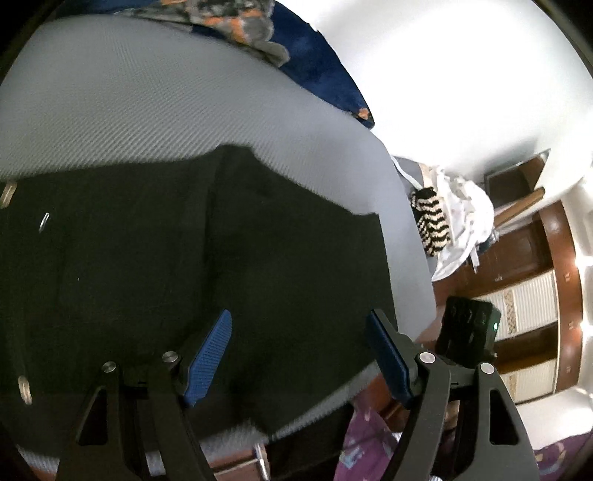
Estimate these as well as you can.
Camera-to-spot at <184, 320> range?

Approximately 13.4 cm.

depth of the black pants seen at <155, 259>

The camera is 12.9 cm from the black pants seen at <155, 259>.

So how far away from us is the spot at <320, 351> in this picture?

Looks like 20.3 cm.

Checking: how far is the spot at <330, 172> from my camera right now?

Somewhere near 35.7 cm.

